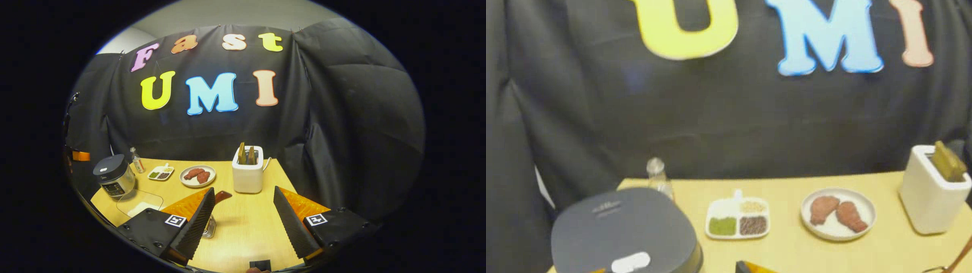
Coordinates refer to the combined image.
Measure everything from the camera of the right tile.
What's farther from the viewpoint: the grey rice cooker at [629, 256] or the spot at [579, 158]? -> spot at [579, 158]
depth from camera for the spot at [555, 5]
Give it in metres. -> 0.656
i need the depth for the spot at [684, 217]
Give it in metres. -> 0.397
Quick one: depth of the spot at [589, 116], in metres? -> 0.799
What distance is the spot at [617, 104] from the camera at, in metres? -> 0.782
Checking: how far is the spot at [516, 92] from the grey rice cooker at [629, 256], in metres? -> 0.883
